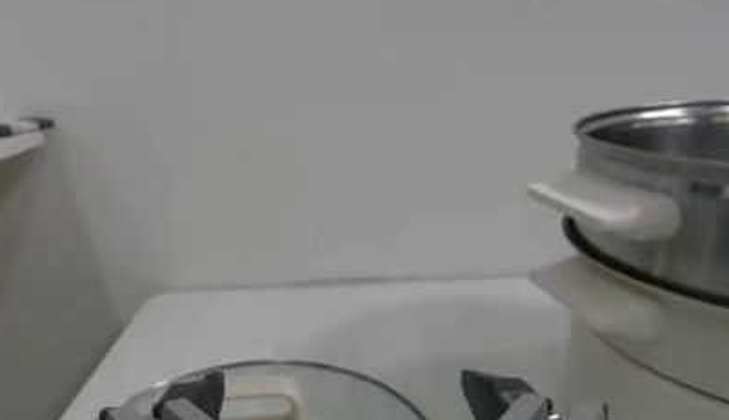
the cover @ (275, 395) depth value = 0.391 m.
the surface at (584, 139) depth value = 0.383 m.
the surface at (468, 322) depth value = 0.628 m.
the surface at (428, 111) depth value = 0.685 m.
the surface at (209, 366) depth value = 0.553 m.
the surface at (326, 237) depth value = 0.724 m.
